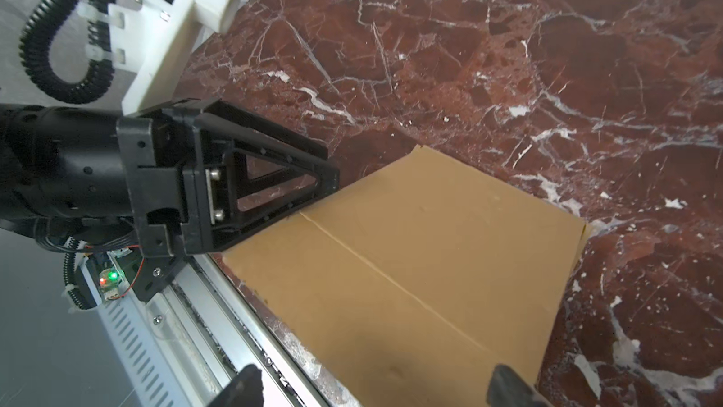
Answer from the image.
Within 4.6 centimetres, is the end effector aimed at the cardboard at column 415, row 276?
yes

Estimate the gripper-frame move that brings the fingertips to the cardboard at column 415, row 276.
right 2.5 centimetres, down 2.0 centimetres, forward 7.0 centimetres

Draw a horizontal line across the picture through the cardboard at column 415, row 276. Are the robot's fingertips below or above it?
below

